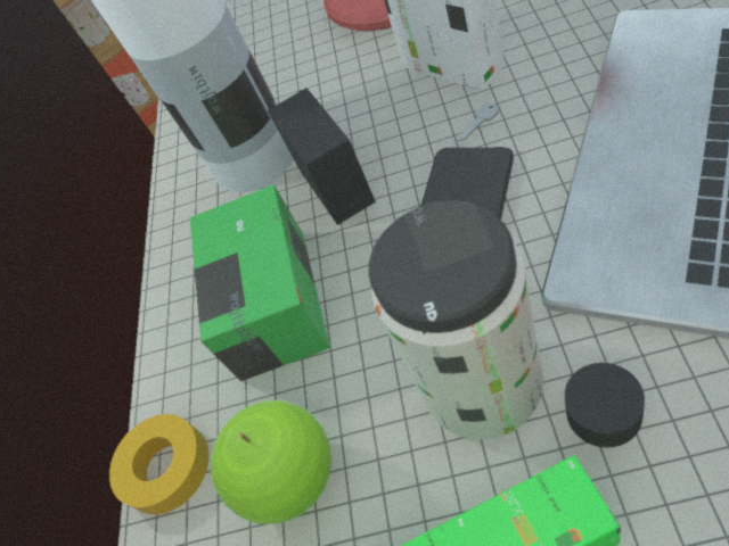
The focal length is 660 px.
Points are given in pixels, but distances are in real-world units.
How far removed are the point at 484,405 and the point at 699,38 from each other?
0.40 m

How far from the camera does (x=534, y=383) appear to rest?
39.7 centimetres

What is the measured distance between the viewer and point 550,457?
0.40 m

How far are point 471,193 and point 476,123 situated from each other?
0.09 m

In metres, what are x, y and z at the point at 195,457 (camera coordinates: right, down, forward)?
(-0.117, 0.128, 0.457)

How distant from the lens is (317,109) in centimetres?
54.3

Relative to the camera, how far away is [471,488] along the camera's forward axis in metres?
0.41

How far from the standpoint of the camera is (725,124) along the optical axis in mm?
494

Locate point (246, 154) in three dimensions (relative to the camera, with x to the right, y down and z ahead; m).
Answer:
(-0.105, -0.107, 0.592)

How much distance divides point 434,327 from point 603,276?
19.3 centimetres

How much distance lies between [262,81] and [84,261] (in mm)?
553

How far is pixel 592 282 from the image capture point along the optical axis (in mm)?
451

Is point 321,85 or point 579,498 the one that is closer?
point 579,498

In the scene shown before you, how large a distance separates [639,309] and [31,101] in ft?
3.00

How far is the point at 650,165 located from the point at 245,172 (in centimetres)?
34.7

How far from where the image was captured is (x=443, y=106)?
2.023 feet

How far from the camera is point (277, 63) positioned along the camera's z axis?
29.02 inches

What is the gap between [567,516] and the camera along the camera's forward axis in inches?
13.65

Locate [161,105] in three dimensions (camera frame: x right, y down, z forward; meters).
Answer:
(-0.232, -0.192, 0.756)
